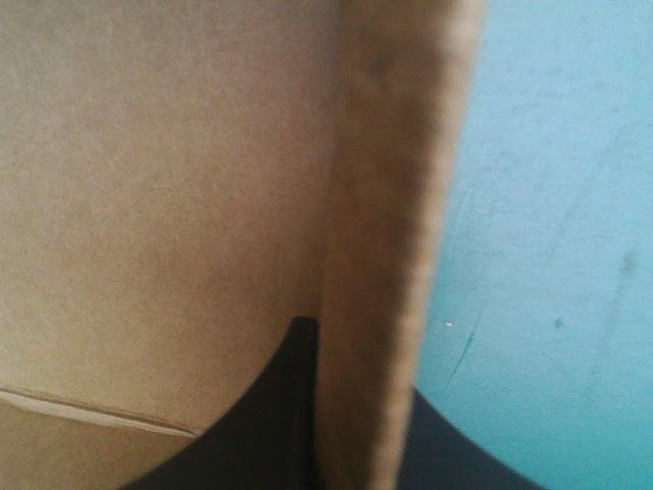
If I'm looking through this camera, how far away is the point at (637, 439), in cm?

21.7 centimetres

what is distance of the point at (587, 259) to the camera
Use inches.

8.4 inches

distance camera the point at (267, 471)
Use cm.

6.2 centimetres

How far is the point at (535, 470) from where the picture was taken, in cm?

22.1 centimetres

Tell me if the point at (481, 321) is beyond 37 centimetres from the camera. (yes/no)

No

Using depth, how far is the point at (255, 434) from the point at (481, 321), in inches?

6.6 inches

